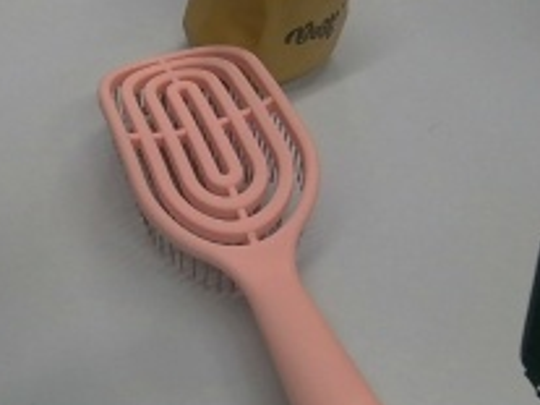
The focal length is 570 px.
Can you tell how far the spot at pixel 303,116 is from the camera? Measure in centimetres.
29.5 centimetres from the camera.

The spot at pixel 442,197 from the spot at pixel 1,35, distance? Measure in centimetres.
Estimated: 24.5 centimetres.

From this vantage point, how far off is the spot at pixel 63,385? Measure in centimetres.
Looks like 18.4 centimetres.

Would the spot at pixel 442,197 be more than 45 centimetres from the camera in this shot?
no

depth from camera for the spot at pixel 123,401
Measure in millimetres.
Approximately 185 millimetres.

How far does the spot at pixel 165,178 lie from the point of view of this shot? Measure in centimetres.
20.8 centimetres, roughly.

